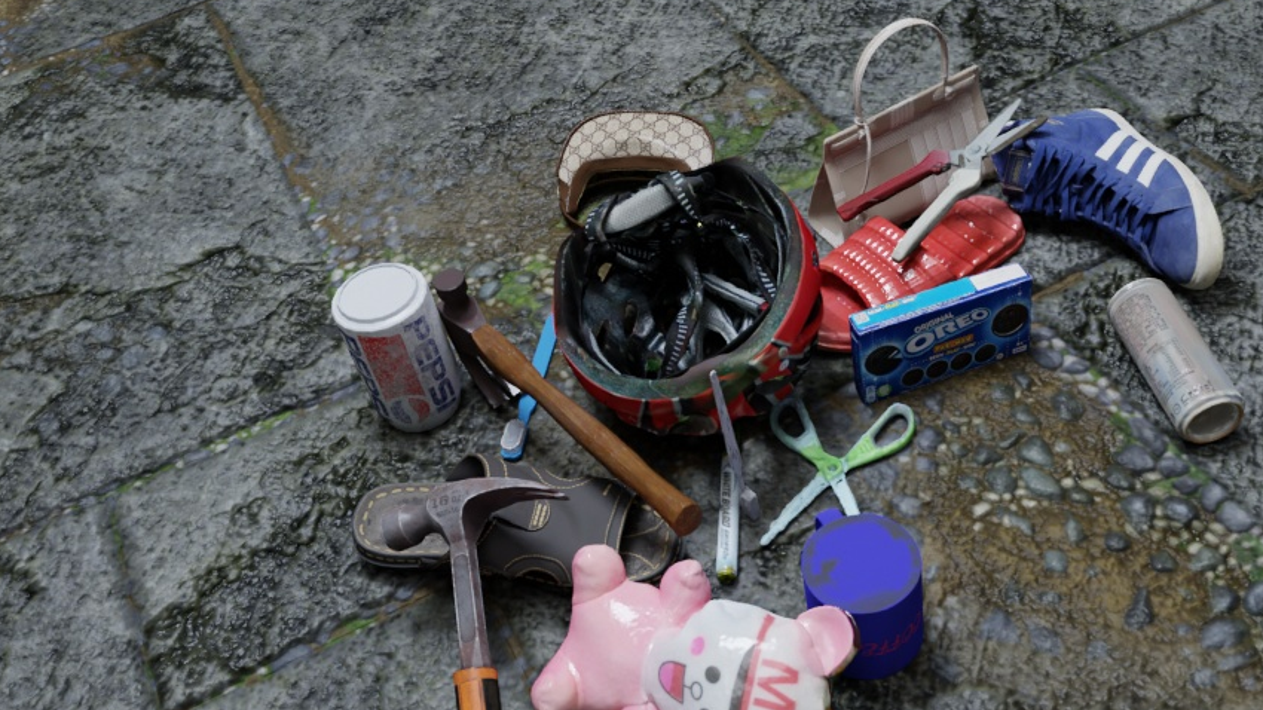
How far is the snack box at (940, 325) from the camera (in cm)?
109.7
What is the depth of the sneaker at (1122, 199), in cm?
117.0
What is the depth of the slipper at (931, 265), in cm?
118.0
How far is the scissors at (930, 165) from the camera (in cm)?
116.9
